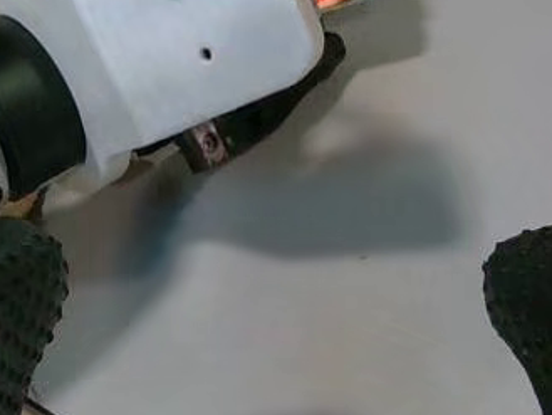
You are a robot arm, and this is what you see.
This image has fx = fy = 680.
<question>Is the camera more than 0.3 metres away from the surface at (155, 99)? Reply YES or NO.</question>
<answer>NO</answer>
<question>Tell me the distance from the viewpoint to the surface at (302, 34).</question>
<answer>About 0.141 metres</answer>
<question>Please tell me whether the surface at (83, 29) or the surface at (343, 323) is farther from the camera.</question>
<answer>The surface at (343, 323)</answer>
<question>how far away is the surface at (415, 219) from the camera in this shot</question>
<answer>About 0.220 metres</answer>
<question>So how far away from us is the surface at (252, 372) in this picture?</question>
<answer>About 0.205 metres</answer>
